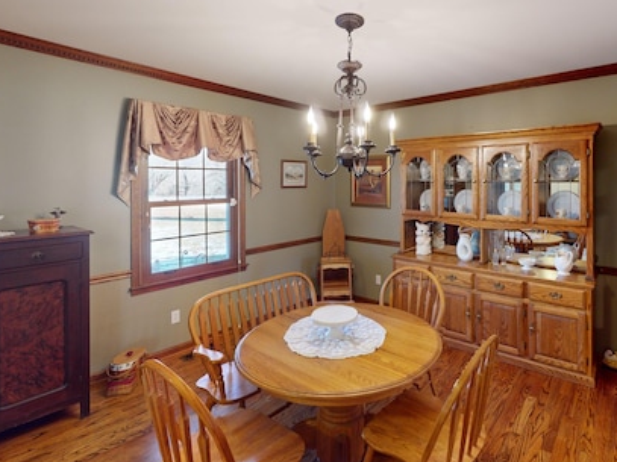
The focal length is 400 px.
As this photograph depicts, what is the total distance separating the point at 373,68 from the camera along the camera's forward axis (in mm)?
3174

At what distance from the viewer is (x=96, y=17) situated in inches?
99.0

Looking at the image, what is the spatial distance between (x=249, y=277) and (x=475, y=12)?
3138mm

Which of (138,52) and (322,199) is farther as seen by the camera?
(322,199)

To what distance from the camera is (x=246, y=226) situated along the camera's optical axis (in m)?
4.20

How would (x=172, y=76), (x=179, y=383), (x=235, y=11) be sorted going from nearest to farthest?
(x=179, y=383) < (x=235, y=11) < (x=172, y=76)

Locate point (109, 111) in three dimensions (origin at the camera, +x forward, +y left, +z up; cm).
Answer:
(330, 148, 92)

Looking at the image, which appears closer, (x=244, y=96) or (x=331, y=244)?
(x=244, y=96)

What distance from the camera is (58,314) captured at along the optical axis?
8.93ft

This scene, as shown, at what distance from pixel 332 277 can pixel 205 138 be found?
2.09m

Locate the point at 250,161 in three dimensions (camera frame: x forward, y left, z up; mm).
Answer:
(4088, 539, 701)

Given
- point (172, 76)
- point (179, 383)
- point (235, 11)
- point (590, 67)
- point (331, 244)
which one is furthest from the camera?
point (331, 244)

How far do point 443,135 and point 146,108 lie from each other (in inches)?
105

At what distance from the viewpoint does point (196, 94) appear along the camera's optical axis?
3736 millimetres

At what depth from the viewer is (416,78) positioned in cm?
338

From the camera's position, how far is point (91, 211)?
3.27 meters

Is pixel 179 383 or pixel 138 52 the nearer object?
pixel 179 383

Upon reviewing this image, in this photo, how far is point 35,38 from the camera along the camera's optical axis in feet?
9.52

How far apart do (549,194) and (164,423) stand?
3.02 metres

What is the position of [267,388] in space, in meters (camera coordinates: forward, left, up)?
(1.71, 0.15, -0.65)

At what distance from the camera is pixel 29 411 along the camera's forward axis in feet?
8.66

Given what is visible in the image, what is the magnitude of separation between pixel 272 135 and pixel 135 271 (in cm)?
189

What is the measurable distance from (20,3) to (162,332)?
8.17 feet
